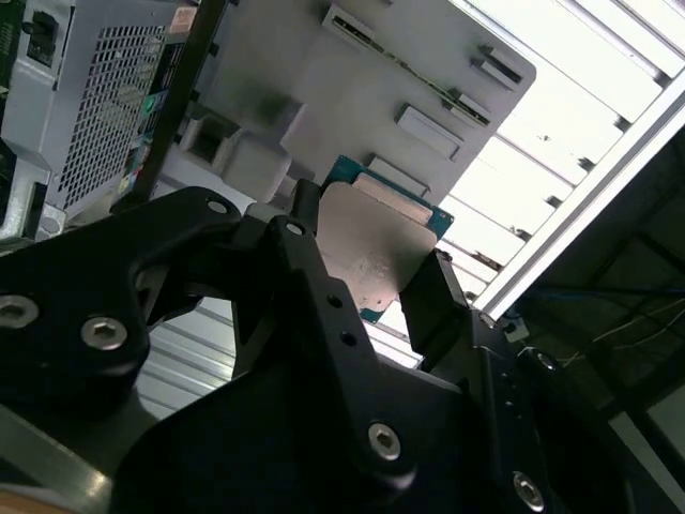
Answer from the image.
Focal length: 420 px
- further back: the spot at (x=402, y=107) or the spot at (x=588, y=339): The spot at (x=588, y=339)
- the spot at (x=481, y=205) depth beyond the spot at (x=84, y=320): 32 centimeters
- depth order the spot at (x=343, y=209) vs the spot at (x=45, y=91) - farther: The spot at (x=45, y=91)
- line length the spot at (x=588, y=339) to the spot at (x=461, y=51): 141 centimeters
